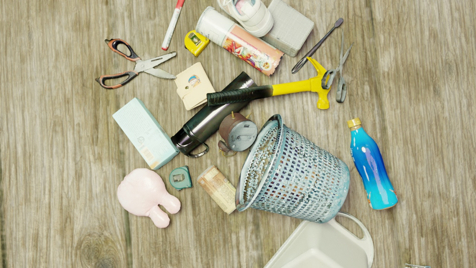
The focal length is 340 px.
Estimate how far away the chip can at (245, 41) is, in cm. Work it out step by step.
Edge pixels: (200, 16), (278, 65)
Physical size across the line of sight ≈ 22.4 cm
Size in the image = √((278 - 200)² + (65 - 16)²) = 92 px
Distance = focal length × physical size / size in the image = 340 × 22.4 / 92 = 82.8 cm
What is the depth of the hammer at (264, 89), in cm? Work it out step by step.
Edge pixels: (206, 94), (327, 97)
Physical size across the line of sight ≈ 28.1 cm
Size in the image = √((327 - 206)² + (97 - 94)²) = 121 px
Distance = focal length × physical size / size in the image = 340 × 28.1 / 121 = 79.0 cm
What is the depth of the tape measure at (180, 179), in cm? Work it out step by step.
Edge pixels: (177, 168), (182, 188)
Physical size across the line of sight ≈ 5.4 cm
Size in the image = √((182 - 177)² + (188 - 168)²) = 21 px
Distance = focal length × physical size / size in the image = 340 × 5.4 / 21 = 87.4 cm
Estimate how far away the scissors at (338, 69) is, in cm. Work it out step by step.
Edge pixels: (343, 35), (335, 98)
Physical size across the line of sight ≈ 15.3 cm
Size in the image = √((343 - 335)² + (98 - 35)²) = 64 px
Distance = focal length × physical size / size in the image = 340 × 15.3 / 64 = 81.3 cm
